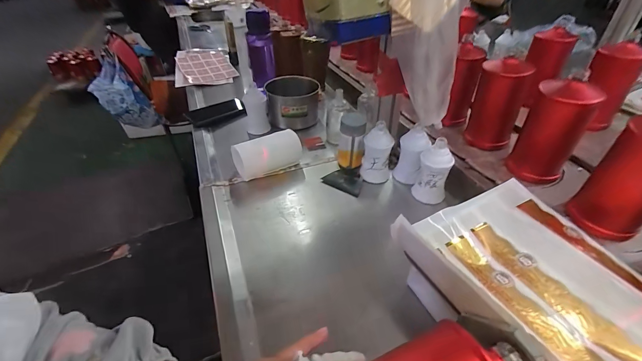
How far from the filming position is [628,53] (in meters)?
0.589

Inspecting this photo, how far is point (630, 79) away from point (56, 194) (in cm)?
229.7

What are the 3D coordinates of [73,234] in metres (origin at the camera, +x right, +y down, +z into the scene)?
(-1.241, 0.269, 1.506)

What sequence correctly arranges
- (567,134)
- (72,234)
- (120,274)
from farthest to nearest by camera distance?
(72,234) > (120,274) > (567,134)

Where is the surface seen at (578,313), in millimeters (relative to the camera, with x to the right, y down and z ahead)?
(288, 149, 336)

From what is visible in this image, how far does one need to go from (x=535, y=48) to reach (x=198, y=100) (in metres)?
0.964

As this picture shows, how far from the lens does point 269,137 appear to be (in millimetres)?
640

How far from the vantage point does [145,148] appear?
74.43 inches

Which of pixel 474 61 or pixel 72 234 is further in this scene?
pixel 72 234

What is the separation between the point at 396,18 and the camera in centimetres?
44.5

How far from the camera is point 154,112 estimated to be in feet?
4.235

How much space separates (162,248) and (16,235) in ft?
2.881

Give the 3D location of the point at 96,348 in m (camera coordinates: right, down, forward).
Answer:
(-0.211, 0.158, 0.282)

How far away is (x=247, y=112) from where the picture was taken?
75.7 centimetres

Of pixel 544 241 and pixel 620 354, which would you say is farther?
pixel 544 241

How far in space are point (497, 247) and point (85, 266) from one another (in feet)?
4.490

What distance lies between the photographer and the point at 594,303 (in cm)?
34.3

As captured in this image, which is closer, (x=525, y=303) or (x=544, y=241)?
(x=525, y=303)

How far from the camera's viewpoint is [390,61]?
0.539 metres

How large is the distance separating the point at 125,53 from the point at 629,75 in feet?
6.123

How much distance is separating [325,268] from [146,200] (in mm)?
1119

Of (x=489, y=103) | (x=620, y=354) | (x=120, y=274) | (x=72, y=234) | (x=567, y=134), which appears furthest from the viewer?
(x=72, y=234)

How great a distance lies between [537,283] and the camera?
0.369 meters
